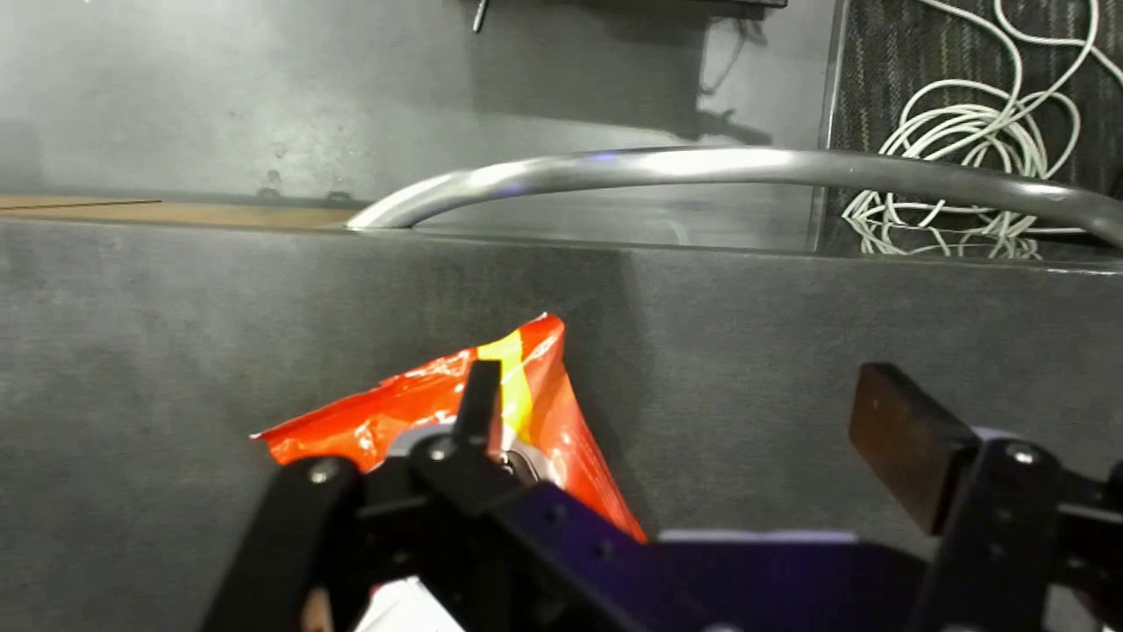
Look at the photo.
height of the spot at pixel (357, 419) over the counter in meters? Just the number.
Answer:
0.020
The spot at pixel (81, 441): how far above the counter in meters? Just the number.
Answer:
0.000
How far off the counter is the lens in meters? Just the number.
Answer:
0.323
